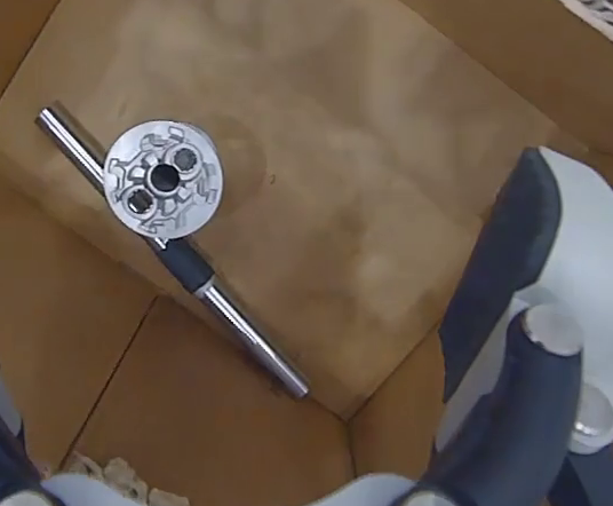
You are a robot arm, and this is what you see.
- How far does the camera sit from the surface at (328,126)?
(A) 12.2 inches (B) 6.5 inches
- A
- What is the distance between the surface at (328,126) and the surface at (604,412), measured point to point?
(A) 9.5 inches (B) 6.6 inches
- A
- Does the surface at (604,412) appear closer to the camera than the surface at (586,134) in this picture?
(A) Yes (B) No
- A
- Quick one: depth of the surface at (126,48)?
(A) 11.4 inches (B) 21.8 inches (C) 6.0 inches
- A
- Tell me how far into the scene the surface at (194,376) sits, measured from the camera.
(A) 11.9 inches (B) 19.5 inches
- A
- Is the surface at (34,14) located more distant from the camera compared to the surface at (546,314)?
(A) Yes (B) No
- A
- Calculate the distance from the surface at (34,14) to the surface at (586,134).
(A) 11.7 inches (B) 18.1 inches
- A
